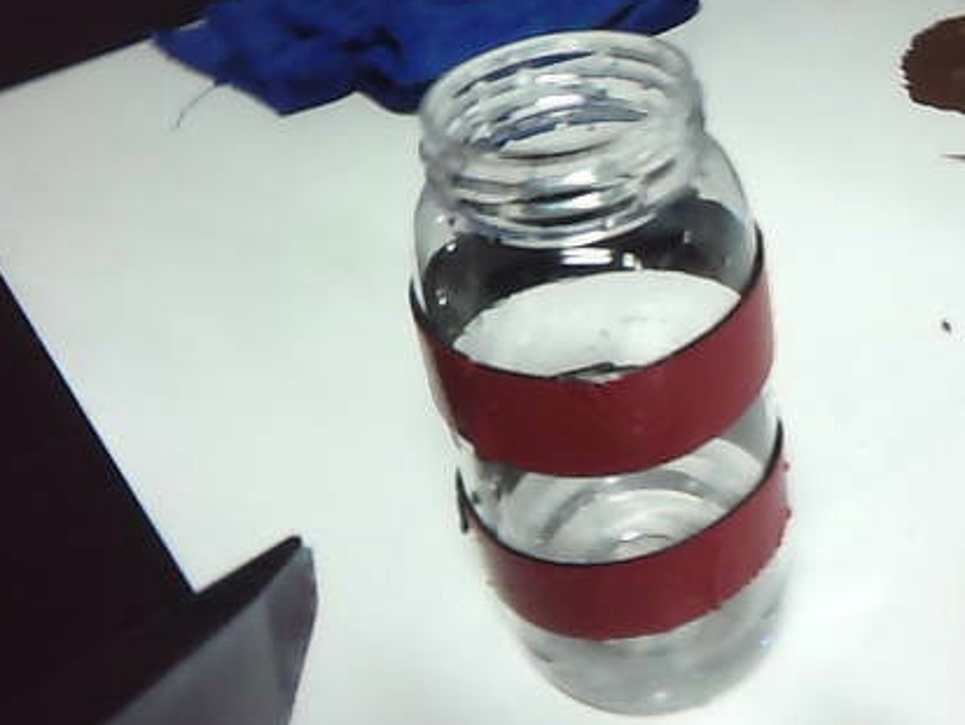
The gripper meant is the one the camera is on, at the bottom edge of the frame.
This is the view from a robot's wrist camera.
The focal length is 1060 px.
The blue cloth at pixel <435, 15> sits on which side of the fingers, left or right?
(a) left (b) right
(a)
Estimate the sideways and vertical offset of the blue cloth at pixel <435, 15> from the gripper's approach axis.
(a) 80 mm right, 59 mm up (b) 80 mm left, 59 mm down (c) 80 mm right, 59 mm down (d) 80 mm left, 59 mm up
(b)
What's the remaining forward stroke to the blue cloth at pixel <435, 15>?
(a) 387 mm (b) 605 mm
(a)
